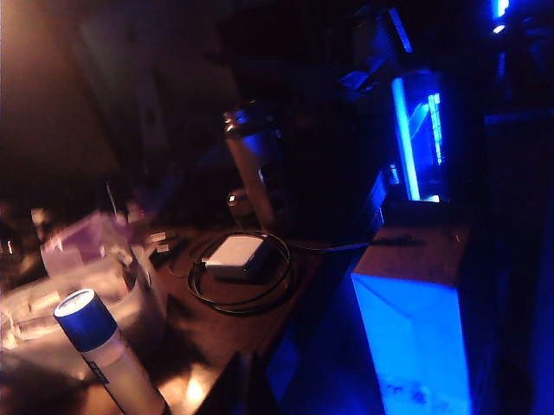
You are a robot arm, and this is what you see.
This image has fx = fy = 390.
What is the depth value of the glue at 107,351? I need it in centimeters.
about 35.2 cm

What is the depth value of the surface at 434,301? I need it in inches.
about 16.2 in

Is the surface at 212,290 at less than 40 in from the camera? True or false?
true

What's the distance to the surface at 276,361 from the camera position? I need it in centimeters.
about 44.0 cm

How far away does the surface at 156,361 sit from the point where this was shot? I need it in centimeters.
about 47.5 cm

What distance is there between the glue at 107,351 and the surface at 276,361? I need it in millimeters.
about 178 mm

